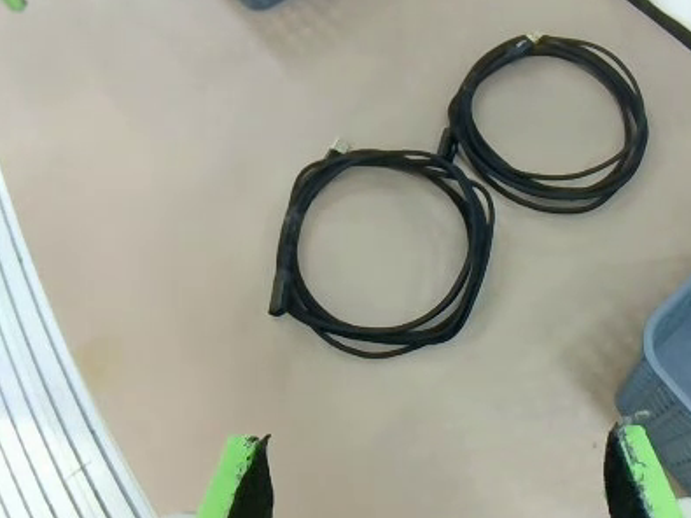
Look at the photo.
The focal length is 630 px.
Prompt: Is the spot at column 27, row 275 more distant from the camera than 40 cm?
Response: yep

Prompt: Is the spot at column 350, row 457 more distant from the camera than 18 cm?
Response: yep

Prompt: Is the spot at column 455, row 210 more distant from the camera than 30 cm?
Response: yep

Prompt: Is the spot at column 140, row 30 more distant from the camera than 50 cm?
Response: yep

